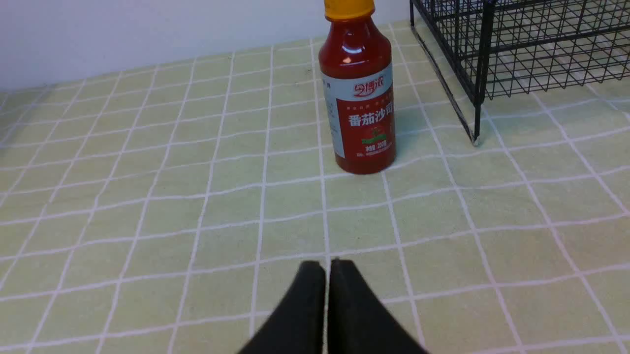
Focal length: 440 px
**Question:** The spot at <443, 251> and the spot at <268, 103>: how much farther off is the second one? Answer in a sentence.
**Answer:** Depth difference is 16.7 centimetres.

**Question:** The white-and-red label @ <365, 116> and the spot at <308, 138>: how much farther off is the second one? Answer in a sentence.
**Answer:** Depth difference is 8.5 centimetres.

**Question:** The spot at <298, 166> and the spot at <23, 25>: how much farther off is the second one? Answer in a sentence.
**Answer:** Depth difference is 15.3 centimetres.

